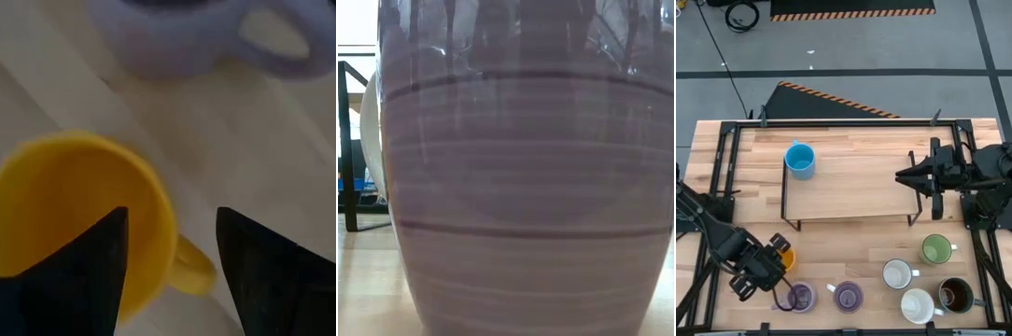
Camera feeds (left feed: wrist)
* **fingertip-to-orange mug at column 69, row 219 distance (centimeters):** 11.6
